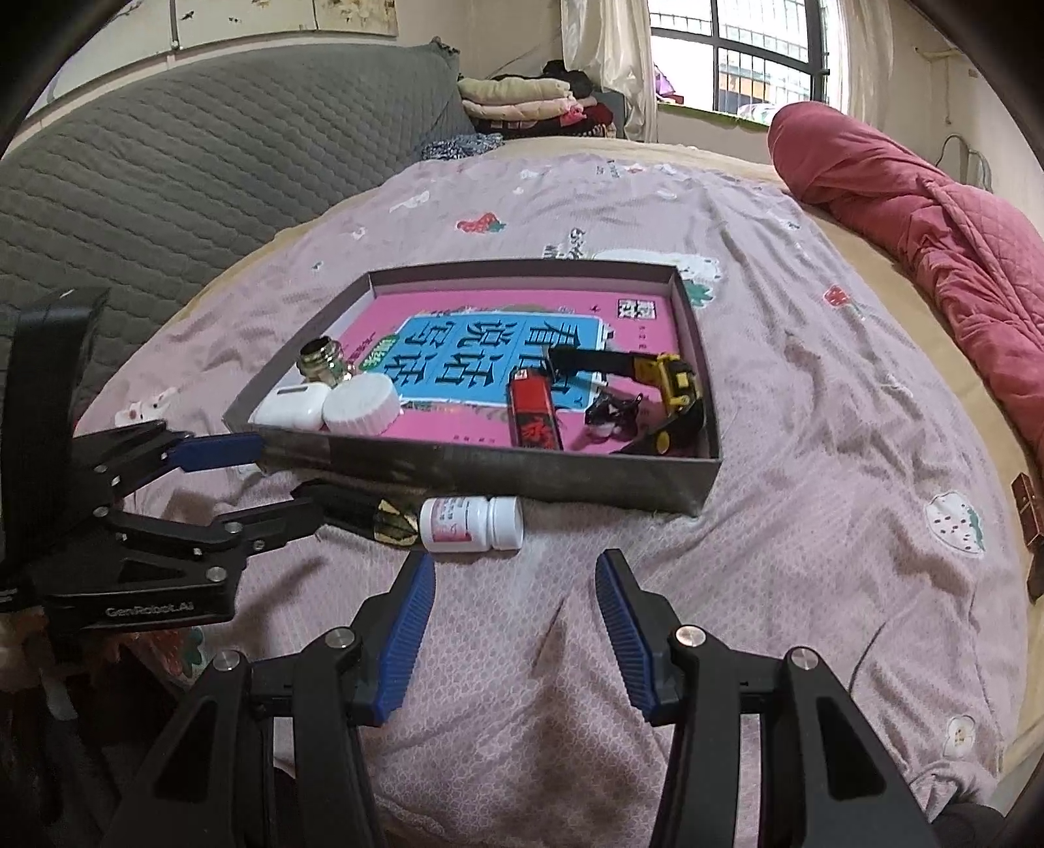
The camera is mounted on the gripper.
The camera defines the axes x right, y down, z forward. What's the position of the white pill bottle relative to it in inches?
[-0.8, 1.2, 7.1]
